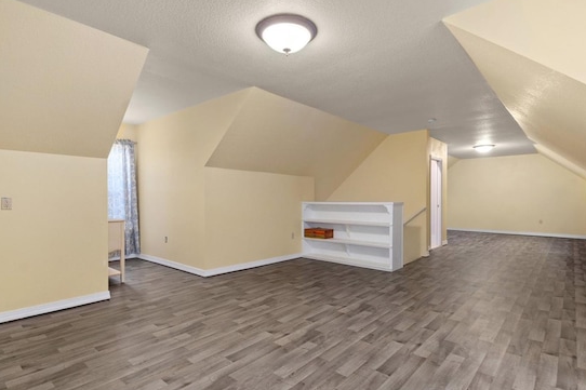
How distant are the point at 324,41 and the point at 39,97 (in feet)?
8.53

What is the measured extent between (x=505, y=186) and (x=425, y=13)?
30.5 ft

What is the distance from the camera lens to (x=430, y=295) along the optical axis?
3.67 m

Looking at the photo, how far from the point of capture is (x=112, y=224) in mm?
4275

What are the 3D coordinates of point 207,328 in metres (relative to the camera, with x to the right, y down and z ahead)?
(-0.77, 1.22, 2.83)

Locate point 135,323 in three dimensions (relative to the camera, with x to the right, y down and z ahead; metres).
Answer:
(-1.49, 1.22, 3.00)

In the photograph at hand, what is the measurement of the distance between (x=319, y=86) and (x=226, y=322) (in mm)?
2806

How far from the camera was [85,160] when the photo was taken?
361 cm

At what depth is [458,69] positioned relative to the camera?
3137 millimetres

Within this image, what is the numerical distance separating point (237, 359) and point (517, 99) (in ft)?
11.8

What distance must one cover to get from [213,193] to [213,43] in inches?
96.2

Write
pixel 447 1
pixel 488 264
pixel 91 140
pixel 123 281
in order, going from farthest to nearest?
pixel 488 264 → pixel 123 281 → pixel 91 140 → pixel 447 1

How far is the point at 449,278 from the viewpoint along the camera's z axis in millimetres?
4447

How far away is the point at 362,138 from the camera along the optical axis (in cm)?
608

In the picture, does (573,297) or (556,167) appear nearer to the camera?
(573,297)

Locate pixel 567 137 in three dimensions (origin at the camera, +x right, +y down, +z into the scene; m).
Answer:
(3.46, -0.72, 3.75)

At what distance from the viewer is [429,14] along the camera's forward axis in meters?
2.22

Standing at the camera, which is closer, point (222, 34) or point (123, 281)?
point (222, 34)

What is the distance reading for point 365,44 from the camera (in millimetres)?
2702

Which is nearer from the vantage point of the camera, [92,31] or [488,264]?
[92,31]

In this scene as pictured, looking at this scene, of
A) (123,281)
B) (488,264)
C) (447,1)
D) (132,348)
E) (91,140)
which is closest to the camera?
(447,1)

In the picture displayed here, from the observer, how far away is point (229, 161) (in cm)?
480

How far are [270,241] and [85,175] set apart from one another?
295 centimetres
